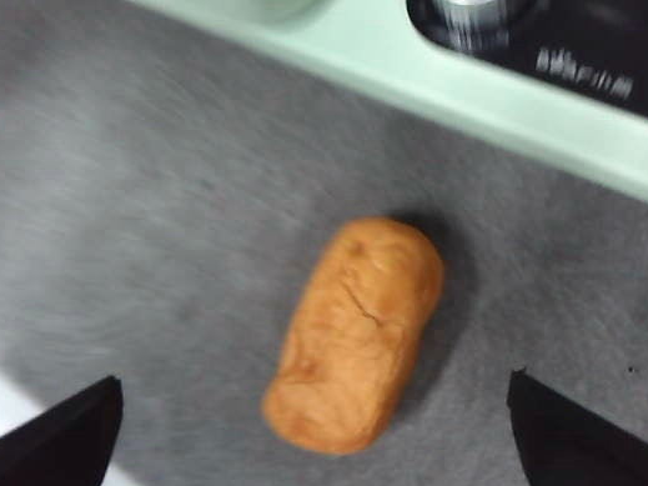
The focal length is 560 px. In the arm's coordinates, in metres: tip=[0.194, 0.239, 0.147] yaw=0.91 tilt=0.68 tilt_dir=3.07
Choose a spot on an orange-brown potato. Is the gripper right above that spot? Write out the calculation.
Orange-brown potato: at (372, 291)
Spot straight below the gripper: (417, 380)
Gap right in the image ≈ -0.011 m
Gap up in the image ≈ 0.031 m
Image right, in the arm's axes = (cos(yaw), sin(yaw)) = (cos(0.91), sin(0.91)) = (0.614, 0.790)
Image up, in the arm's axes = (-sin(yaw), cos(yaw)) = (-0.790, 0.614)
Move = gap right * image right + gap up * image up = -0.011 * (0.614, 0.790) + 0.031 * (-0.790, 0.614) = (-0.031, 0.010) m
New position = tip + move = (0.194, 0.239) + (-0.031, 0.010) = (0.163, 0.249) m
Distance to move = sqrt((-0.031)^2 + 0.010^2) = 0.033 m
Lined up (within 0.02 m)? 0.033 >= 0.02, so no
